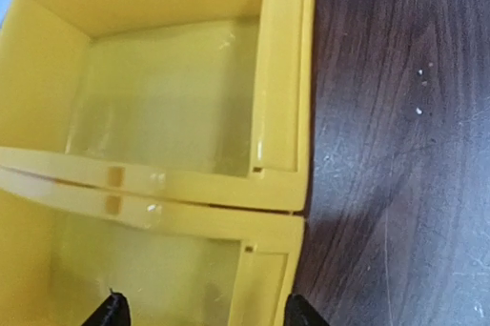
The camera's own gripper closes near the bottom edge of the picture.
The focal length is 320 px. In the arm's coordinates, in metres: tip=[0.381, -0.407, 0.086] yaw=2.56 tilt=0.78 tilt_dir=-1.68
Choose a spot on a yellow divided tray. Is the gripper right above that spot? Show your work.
Yellow divided tray: pixel (149, 72)
Spot straight below the gripper: (231, 296)
Gap right in the image ≈ -0.067 m
Gap up in the image ≈ 0.124 m
Image right, in the arm's axes = (cos(yaw), sin(yaw)) = (cos(2.56), sin(2.56)) = (-0.836, 0.549)
Image up, in the arm's axes = (-sin(yaw), cos(yaw)) = (-0.549, -0.836)
Move = gap right · image right + gap up · image up = -0.067 · (-0.836, 0.549) + 0.124 · (-0.549, -0.836) = (-0.012, -0.140) m
Target = tip + move = (0.381, -0.407) + (-0.012, -0.140) = (0.369, -0.547) m
Distance to move = √((-0.012)² + (-0.140)²) = 0.141 m
Lined up (within 0.02 m)? 0.141 ≥ 0.02, so no
